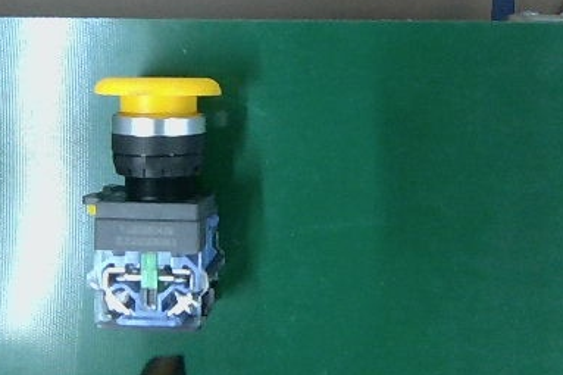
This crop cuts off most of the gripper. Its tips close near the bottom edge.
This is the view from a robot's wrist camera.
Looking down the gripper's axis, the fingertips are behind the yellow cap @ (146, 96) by 0.064 meters.
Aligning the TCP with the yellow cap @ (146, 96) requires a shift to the left.
